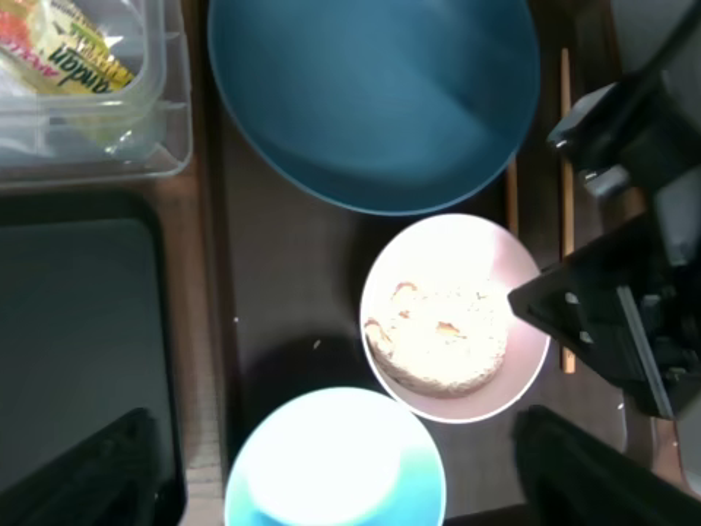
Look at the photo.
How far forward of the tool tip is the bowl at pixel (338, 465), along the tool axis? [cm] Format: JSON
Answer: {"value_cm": 13.8}
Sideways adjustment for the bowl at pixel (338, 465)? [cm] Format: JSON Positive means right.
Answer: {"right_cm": 0.3}
